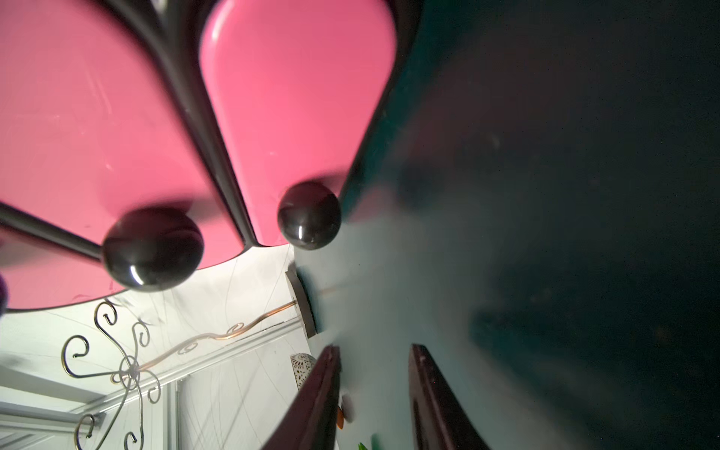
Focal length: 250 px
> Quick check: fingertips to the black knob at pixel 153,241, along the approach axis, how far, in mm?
13 millimeters
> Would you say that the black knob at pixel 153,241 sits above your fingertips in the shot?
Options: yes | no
yes
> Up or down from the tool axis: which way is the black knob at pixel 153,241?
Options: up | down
up
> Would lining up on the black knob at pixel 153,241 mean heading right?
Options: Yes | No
No
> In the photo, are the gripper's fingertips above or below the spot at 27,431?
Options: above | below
above
